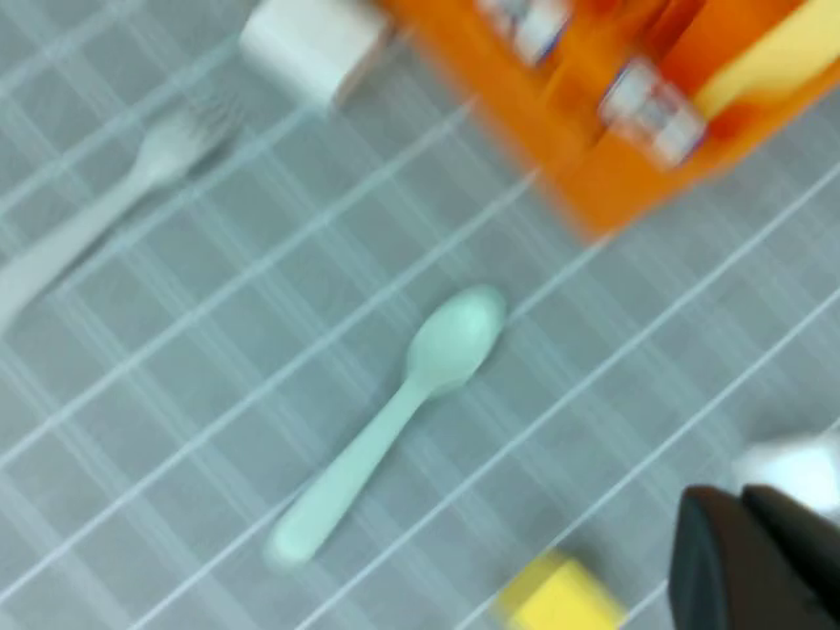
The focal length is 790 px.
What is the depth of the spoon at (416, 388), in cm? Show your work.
Real size ≈ 16.5 cm
Edge pixels: (276, 565), (495, 290)
Size in the image = √((495 − 276)² + (565 − 290)²) = 352 px
Depth = focal length × real size / size in the image = 790 × 16.5 / 352 = 37.0 cm
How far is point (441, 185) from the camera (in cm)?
39.4
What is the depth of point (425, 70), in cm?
40.1
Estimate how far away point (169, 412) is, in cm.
36.8
